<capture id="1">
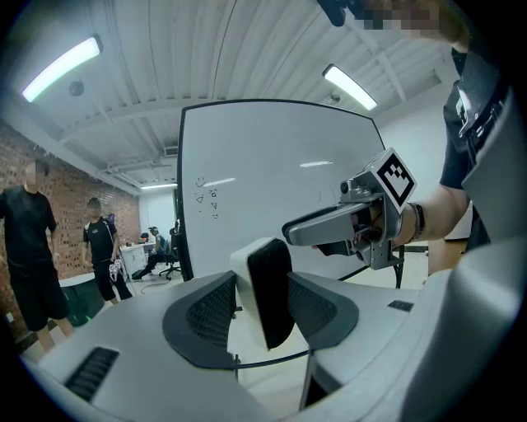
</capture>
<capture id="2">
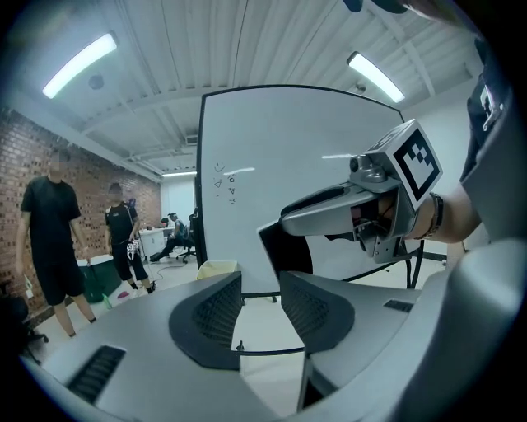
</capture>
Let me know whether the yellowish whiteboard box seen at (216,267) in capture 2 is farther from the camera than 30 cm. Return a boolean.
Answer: true
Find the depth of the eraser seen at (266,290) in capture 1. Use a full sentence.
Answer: The photo places the eraser seen at (266,290) in capture 1 at a depth of 9.8 cm.
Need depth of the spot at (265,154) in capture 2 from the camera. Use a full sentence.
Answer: From where the picture was taken, the spot at (265,154) in capture 2 is about 43.3 cm away.
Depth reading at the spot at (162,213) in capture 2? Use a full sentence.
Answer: The photo places the spot at (162,213) in capture 2 at a depth of 396.6 cm.
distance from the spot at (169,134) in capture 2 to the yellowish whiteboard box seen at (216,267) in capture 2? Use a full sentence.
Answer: distance from the spot at (169,134) in capture 2 to the yellowish whiteboard box seen at (216,267) in capture 2 is roughly 319.8 cm
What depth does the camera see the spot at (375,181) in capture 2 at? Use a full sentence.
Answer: The z-distance from the camera to the spot at (375,181) in capture 2 is 9.9 cm.
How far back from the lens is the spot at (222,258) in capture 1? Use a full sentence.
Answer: In camera coordinates, the spot at (222,258) in capture 1 has a depth of 41.5 cm.
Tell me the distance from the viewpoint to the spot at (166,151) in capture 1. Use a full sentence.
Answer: Looking through the camera, the spot at (166,151) in capture 1 is about 200.4 cm away.
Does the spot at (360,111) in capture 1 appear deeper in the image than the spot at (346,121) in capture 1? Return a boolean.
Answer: true
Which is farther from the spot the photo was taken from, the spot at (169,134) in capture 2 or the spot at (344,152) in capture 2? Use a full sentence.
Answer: Measured from the camera, the farther of the spot at (169,134) in capture 2 and the spot at (344,152) in capture 2 is the spot at (169,134) in capture 2.
